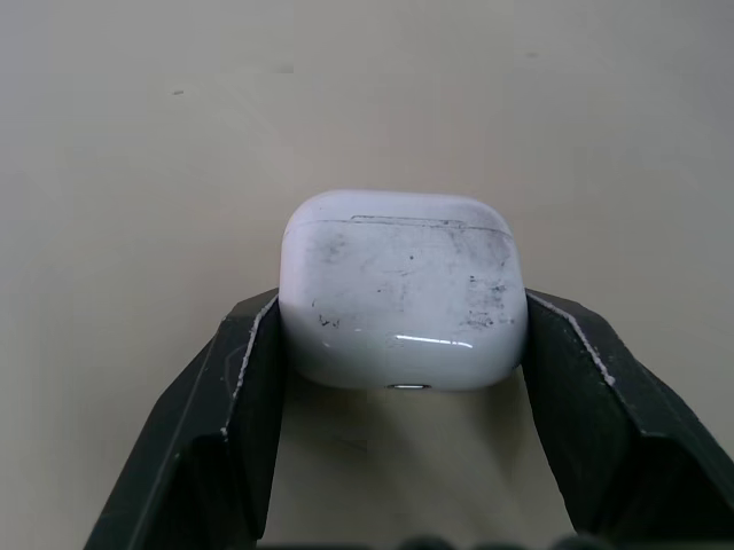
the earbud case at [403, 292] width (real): 4.7 cm
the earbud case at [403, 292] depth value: 8.3 cm
